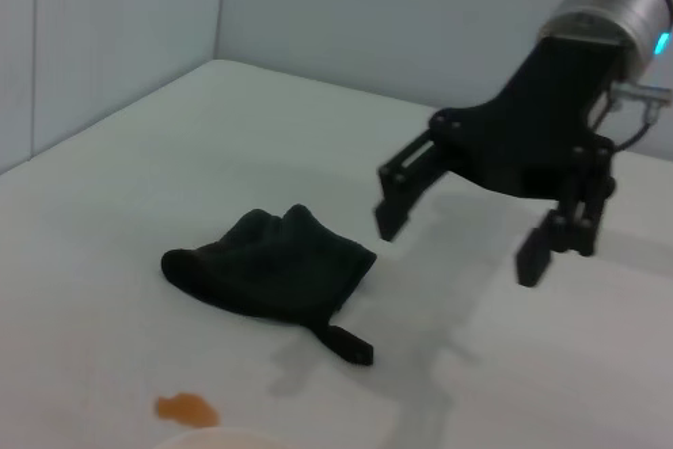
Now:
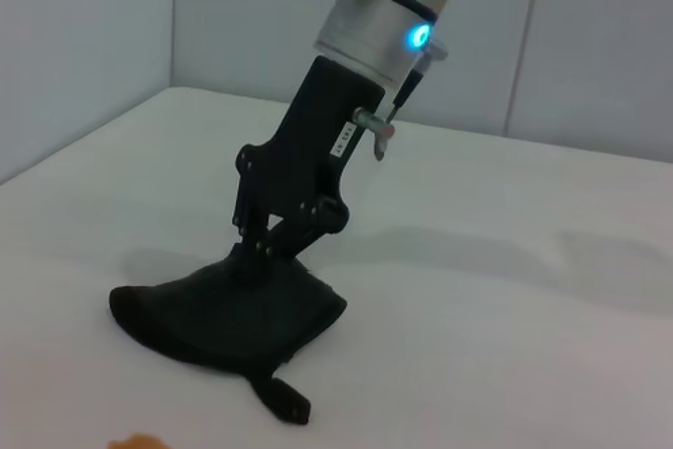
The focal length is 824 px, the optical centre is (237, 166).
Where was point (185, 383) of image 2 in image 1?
[227, 349]
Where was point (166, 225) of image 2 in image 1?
[211, 197]
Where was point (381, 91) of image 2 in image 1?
moved
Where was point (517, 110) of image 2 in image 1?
hidden
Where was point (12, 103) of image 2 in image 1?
[71, 68]
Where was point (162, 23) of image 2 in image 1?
out of view
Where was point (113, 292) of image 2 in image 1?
[162, 257]
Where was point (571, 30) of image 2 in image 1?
hidden
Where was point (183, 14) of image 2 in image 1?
out of view
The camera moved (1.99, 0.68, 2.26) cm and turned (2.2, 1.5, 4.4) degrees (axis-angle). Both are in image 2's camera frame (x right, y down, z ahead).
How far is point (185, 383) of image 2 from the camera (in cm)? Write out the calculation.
Same point in image 1: (227, 349)
Lens distortion: small
With the camera's turn undone = (227, 349) rotated by (-2.2, -1.5, -4.4) degrees = (221, 384)
Shift in x = 221 - 185 = 36 px
Pixels from centre = 221 - 237 = -16 px
Depth = (focal length * move right - pixels from centre * move ahead) / shift = (824 * 1.99 - (-16) * 2.26) / 36 = (1639.76 - (-36.16)) / 36 = 1675.92 / 36 = 46.6 cm
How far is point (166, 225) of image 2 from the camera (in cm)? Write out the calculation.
Same point in image 1: (211, 197)
Lens distortion: small
With the camera's turn undone = (211, 197) rotated by (-2.2, -1.5, -4.4) degrees = (193, 232)
Shift in x = 193 - 166 = 27 px
Pixels from centre = 193 - 237 = -44 px
Depth = (focal length * move right - pixels from centre * move ahead) / shift = (824 * 1.99 - (-44) * 2.26) / 27 = (1639.76 - (-99.44)) / 27 = 1739.2 / 27 = 64.4 cm
